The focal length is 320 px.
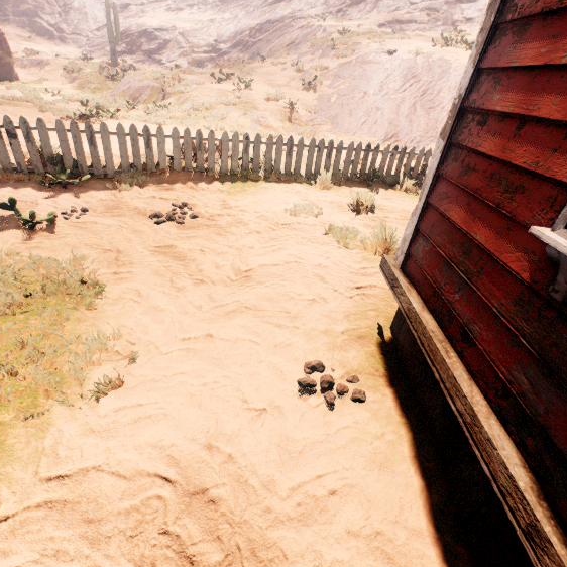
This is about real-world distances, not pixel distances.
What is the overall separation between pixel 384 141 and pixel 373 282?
36.8ft

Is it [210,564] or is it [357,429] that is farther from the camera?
[357,429]

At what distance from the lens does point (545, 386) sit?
1347mm

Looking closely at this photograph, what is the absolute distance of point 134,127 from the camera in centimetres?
627

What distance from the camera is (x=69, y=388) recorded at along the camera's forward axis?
8.13ft

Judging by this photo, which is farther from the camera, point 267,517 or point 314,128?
point 314,128

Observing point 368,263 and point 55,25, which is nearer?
point 368,263

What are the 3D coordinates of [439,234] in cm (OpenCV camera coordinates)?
(110, -34, 228)

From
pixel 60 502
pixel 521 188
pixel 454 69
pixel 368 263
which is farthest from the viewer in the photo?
pixel 454 69

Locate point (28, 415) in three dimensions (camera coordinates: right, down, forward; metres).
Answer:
(-1.79, 0.93, 2.26)

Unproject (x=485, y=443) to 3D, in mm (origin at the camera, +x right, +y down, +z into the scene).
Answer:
(938, 742, 1496)

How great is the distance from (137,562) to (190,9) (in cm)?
5252

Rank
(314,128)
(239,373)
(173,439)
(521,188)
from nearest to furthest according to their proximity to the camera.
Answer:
(521,188) → (173,439) → (239,373) → (314,128)

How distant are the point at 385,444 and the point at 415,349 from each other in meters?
0.80

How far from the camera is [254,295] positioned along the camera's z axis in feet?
11.9

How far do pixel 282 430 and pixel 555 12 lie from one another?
9.23 ft

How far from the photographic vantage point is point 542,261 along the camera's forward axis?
143 cm

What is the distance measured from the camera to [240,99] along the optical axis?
13.7 m

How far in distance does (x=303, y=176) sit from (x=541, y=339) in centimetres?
709

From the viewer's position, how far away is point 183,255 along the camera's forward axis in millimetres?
4451

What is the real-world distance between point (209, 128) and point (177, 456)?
11.9 metres

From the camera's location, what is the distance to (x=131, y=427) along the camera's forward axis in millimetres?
2304

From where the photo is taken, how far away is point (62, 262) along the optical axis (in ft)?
12.5
